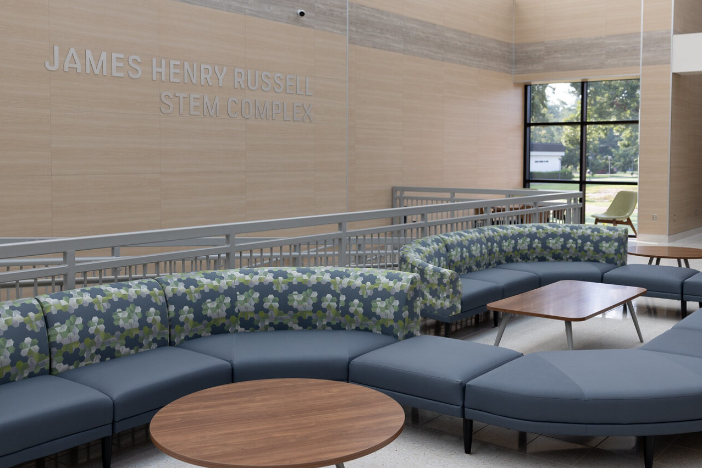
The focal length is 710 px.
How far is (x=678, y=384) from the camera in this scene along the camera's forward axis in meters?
3.64

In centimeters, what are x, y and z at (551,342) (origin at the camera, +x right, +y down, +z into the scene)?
(177, 96, 631)

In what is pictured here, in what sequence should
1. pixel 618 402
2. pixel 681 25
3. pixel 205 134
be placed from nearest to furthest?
pixel 618 402
pixel 205 134
pixel 681 25

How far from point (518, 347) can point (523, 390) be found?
253cm

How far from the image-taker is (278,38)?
31.7ft

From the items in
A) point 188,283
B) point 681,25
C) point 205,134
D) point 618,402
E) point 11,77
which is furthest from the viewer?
point 681,25

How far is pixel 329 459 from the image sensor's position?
8.90ft

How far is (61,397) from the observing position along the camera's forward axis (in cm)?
353

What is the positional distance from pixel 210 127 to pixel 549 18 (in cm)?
903

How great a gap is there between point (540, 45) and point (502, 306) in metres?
10.8

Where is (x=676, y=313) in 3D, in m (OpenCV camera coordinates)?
(3.41, 0.83, 7.40)

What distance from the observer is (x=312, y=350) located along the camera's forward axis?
14.3 feet

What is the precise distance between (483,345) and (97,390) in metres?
2.22

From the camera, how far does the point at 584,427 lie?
11.8 feet

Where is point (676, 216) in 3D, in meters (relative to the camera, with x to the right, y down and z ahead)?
(6.05, -0.33, 13.05)

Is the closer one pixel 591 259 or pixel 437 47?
pixel 591 259

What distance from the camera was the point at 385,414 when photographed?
3.17m

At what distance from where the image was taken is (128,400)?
3.68m

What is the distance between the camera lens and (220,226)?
517cm

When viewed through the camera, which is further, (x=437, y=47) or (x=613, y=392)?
(x=437, y=47)

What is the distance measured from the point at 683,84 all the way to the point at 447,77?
14.5 ft

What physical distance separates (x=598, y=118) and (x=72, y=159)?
36.9 ft

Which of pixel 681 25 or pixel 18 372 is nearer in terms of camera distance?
pixel 18 372
